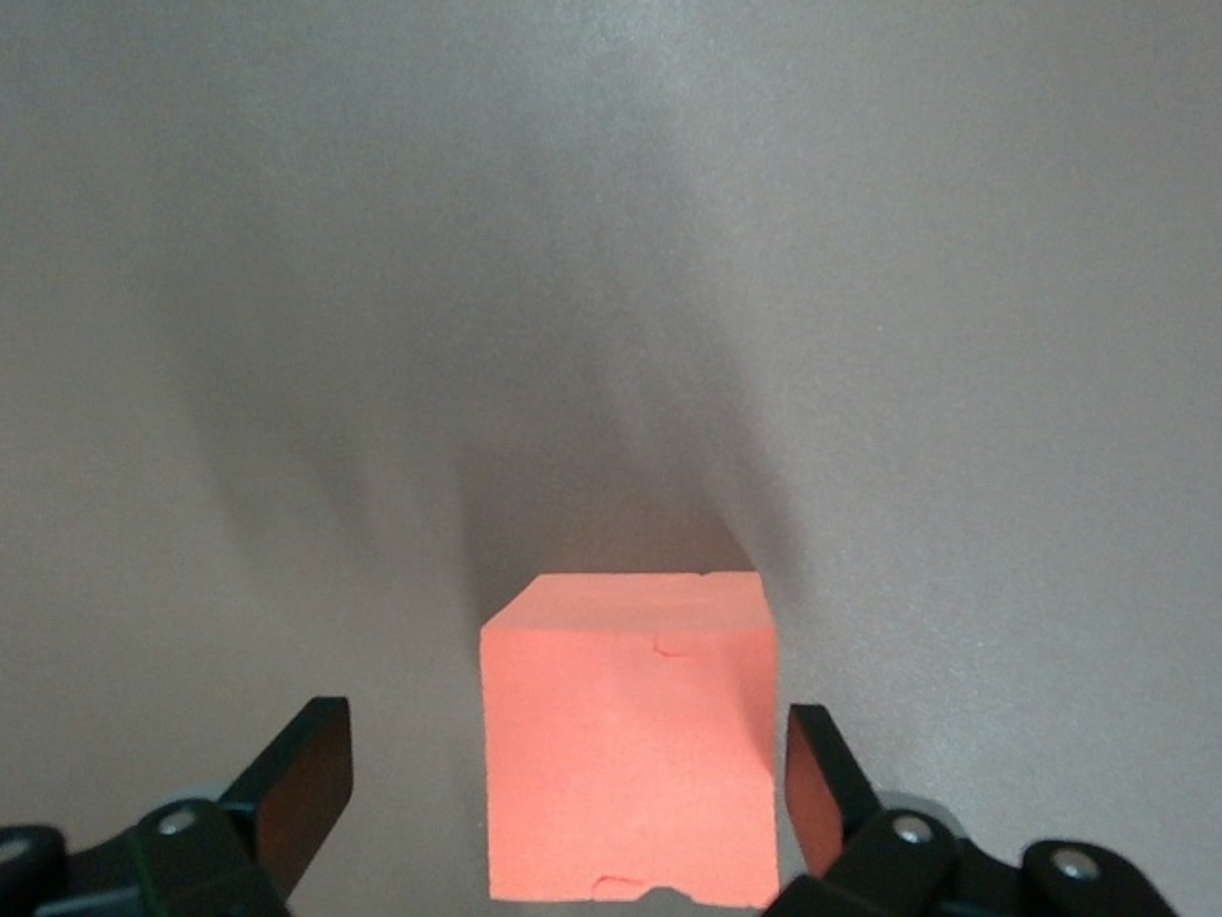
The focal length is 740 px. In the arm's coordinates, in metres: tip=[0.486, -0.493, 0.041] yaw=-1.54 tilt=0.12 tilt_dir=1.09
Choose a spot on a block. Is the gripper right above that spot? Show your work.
Block: at (632, 734)
Going straight down, the gripper lands at: (570, 746)
Gap right in the picture: about 0.015 m
Gap up in the picture: about 0.011 m
Picture right, in the arm's axes = (cos(yaw), sin(yaw)) = (cos(-1.54), sin(-1.54)) = (0.031, -1.000)
Picture up, in the arm's axes = (-sin(yaw), cos(yaw)) = (1.000, 0.031)
Move = gap right * picture right + gap up * picture up = 0.015 * (0.031, -1.000) + 0.011 * (1.000, 0.031) = (0.011, -0.015) m
Goal = tip + move = (0.486, -0.493) + (0.011, -0.015) = (0.497, -0.508) m
Length of the move = sqrt(0.011^2 + (-0.015)^2) = 0.019 m
Lined up (within 0.02 m)? 0.019 < 0.02, so yes
